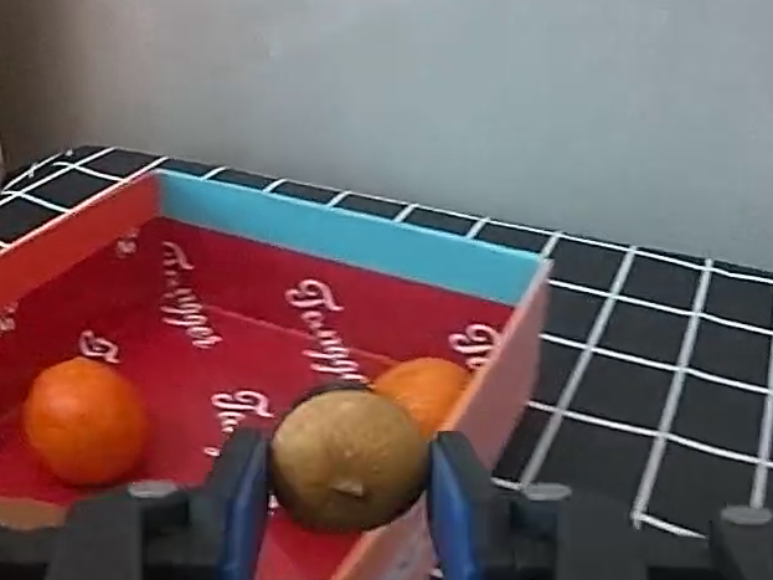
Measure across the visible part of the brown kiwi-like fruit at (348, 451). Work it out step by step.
True size ≈ 2.1 cm
Opposite edges: (348, 388), (348, 530)
Apparent size = 530 - 388 = 142 px
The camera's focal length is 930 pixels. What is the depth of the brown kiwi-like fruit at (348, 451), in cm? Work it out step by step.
Distance = focal length * true size / apparent size = 930 * 2.1 / 142 = 13.8 cm
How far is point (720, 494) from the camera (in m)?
0.29
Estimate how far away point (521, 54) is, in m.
0.48
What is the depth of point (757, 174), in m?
0.45
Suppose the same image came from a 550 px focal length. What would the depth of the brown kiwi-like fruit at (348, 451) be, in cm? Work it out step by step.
Distance = focal length * true size / apparent size = 550 * 2.1 / 142 = 8.1 cm
